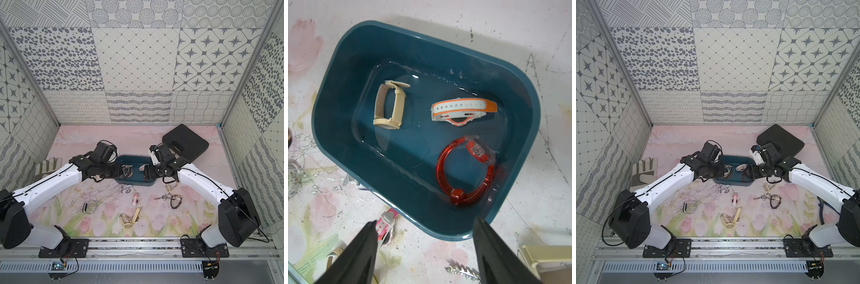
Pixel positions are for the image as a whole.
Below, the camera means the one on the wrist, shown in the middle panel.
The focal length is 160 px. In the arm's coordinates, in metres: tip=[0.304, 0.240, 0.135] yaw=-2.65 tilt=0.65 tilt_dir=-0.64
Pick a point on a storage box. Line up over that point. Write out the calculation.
Storage box: pixel (334, 102)
Spot straight below the gripper: (450, 195)
Gap right in the image ≈ -0.161 m
Gap up in the image ≈ 0.114 m
Image right, in the arm's axes = (cos(yaw), sin(yaw)) = (cos(-2.65), sin(-2.65)) = (-0.882, -0.472)
Image up, in the arm's axes = (-sin(yaw), cos(yaw)) = (0.472, -0.882)
Move = gap right × image right + gap up × image up = -0.161 × (-0.882, -0.472) + 0.114 × (0.472, -0.882) = (0.196, -0.025) m
New position = tip + move = (0.304, 0.240) + (0.196, -0.025) = (0.500, 0.215) m
Length of the move = √(0.196² + (-0.025)²) = 0.198 m
Lined up before the move (within 0.02 m)? 0.198 ≥ 0.02, so no
